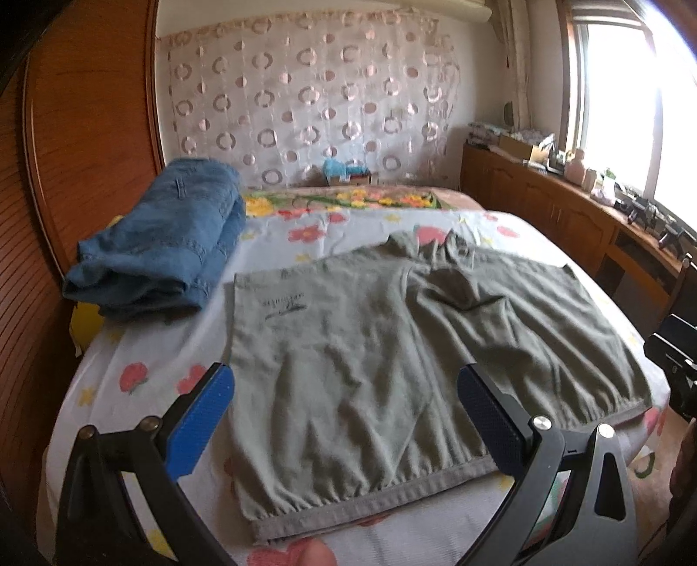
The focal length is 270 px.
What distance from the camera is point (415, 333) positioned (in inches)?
8.37

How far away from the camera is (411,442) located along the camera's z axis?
146mm

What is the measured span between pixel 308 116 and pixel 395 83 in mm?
704

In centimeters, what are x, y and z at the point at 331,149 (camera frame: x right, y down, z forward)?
(-11.3, -106.9, 184.8)

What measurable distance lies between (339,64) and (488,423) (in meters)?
2.141

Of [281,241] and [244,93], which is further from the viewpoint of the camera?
[244,93]

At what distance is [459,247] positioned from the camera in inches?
13.06

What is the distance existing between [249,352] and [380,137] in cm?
204.5

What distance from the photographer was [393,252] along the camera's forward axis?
0.320 meters

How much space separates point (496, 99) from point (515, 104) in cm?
30.9

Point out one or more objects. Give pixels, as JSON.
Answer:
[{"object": "wooden headboard", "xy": [87, 131]}]

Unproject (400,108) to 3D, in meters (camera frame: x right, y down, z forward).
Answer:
(0.412, -1.371, 1.658)

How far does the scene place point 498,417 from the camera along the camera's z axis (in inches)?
2.71

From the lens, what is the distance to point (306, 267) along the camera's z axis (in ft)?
0.989

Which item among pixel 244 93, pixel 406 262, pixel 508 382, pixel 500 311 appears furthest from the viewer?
pixel 244 93

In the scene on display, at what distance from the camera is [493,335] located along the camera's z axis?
0.198m

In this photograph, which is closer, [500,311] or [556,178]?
[500,311]

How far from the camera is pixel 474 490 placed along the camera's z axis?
114 millimetres
